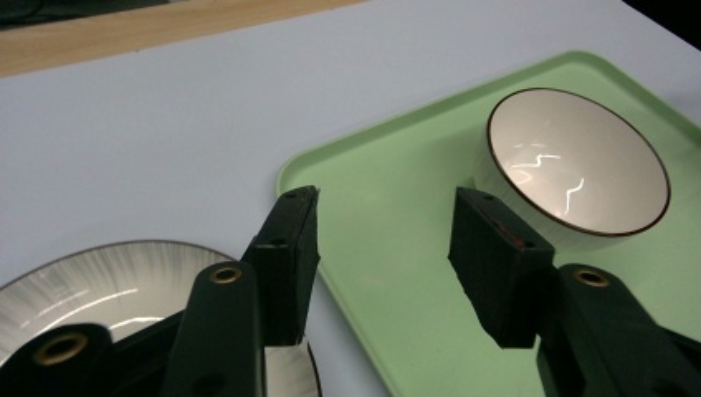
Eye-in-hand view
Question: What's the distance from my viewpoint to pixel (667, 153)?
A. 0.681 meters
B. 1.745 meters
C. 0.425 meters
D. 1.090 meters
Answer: C

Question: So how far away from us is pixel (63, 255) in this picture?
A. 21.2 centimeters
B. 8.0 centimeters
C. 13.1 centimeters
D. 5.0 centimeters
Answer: A

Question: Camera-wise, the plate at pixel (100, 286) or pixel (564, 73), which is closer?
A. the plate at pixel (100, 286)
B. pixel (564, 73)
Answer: A

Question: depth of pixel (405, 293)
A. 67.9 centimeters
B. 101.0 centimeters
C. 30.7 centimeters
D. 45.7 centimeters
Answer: C

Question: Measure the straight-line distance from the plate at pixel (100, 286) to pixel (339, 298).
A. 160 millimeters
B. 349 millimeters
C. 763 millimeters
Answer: A

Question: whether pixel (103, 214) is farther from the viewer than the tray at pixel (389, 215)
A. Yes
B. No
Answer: B

